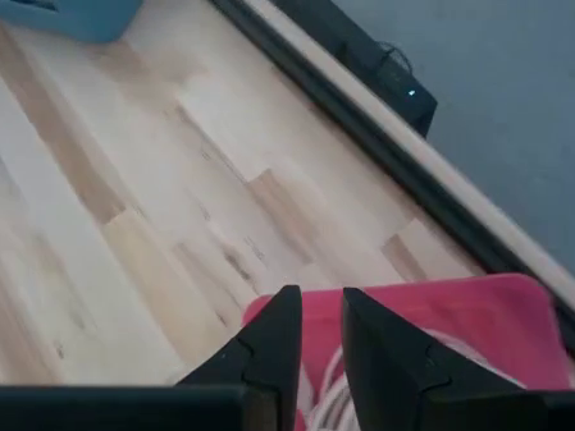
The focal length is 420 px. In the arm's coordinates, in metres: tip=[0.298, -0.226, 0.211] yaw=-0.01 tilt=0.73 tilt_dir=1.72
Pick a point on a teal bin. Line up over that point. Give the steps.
Teal bin: at (90, 19)
Spot straight below the gripper: (338, 357)
Gap right in the image ≈ -0.229 m
Gap up in the image ≈ 0.320 m
Image right, in the arm's axes = (cos(yaw), sin(yaw)) = (cos(-0.01), sin(-0.01)) = (1.000, -0.010)
Image up, in the arm's axes = (-sin(yaw), cos(yaw)) = (0.010, 1.000)
Move = gap right × image right + gap up × image up = -0.229 × (1.000, -0.010) + 0.320 × (0.010, 1.000) = (-0.226, 0.322) m
Goal = tip + move = (0.298, -0.226) + (-0.226, 0.322) = (0.072, 0.096) m
Distance to move = √((-0.226)² + 0.322²) = 0.393 m
Lined up before the move (within 0.02 m)? 0.393 ≥ 0.02, so no
